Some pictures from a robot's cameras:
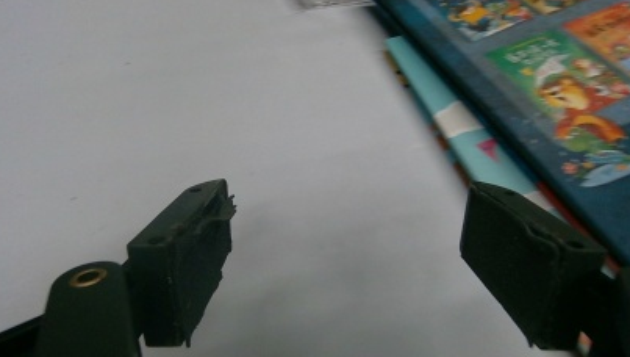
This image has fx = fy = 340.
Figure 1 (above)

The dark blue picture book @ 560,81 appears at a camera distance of 16.0 centimeters.
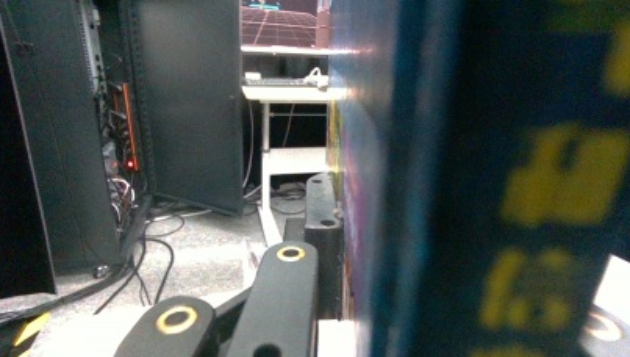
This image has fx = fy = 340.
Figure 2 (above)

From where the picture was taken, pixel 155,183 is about 186.7 centimeters away.
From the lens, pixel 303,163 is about 191.4 centimeters away.
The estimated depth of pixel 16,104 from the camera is 91.6 centimeters.
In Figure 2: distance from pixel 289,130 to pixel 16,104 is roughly 121.3 centimeters
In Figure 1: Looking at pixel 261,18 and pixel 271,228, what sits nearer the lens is pixel 271,228.
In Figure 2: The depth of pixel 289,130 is 192.2 centimeters.
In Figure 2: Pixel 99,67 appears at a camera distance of 153.0 centimeters.
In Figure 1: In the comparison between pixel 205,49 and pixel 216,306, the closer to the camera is pixel 216,306.
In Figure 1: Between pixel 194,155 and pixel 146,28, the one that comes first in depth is pixel 194,155.
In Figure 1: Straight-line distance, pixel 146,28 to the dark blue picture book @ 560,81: 22.2 centimeters.
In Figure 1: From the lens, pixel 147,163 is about 14.2 centimeters away.
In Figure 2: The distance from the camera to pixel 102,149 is 120.5 centimeters.
